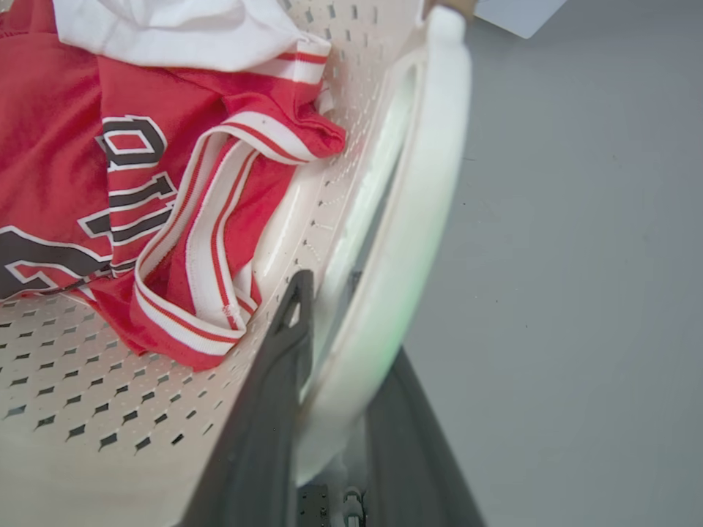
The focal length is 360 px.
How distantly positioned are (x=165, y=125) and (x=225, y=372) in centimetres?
13.0

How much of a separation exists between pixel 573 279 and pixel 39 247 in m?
0.479

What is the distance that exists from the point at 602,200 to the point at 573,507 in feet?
1.124

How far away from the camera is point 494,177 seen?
0.441 meters

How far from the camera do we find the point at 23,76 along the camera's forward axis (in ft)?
0.491

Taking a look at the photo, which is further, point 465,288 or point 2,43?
point 465,288

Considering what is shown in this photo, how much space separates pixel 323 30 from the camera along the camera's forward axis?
0.194m

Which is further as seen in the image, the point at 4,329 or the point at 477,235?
the point at 477,235

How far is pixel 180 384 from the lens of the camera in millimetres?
176

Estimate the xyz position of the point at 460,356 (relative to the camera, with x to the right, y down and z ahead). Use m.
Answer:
(0.111, 0.096, 0.382)

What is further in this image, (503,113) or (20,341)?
(503,113)

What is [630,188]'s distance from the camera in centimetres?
44.9

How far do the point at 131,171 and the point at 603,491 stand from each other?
51.4cm

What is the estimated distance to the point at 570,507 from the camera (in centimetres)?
38.1

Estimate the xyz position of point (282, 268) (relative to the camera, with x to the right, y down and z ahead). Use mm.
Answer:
(-42, 3, 213)

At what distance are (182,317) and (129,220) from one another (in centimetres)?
5.5

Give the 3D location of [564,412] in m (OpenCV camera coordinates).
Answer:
(0.221, 0.155, 0.388)

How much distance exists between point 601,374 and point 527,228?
17.5 centimetres

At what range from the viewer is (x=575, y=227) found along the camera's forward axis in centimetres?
44.3

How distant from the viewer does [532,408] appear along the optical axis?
0.385 meters

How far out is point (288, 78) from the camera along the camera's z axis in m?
0.184
